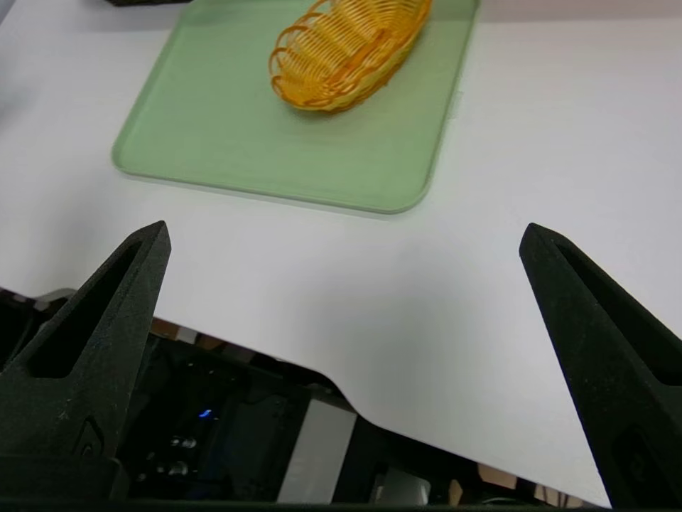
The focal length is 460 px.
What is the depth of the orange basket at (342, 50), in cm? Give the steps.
Real size ≈ 13.2 cm
Edges: (271, 56), (406, 56)
Size in pixels = 406 − 271 = 135 px
Depth = focal length × real size ÷ size in pixels = 460 × 13.2 ÷ 135 = 45.0 cm
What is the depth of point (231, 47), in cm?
55.2
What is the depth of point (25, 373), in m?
0.073
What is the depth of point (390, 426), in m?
0.340
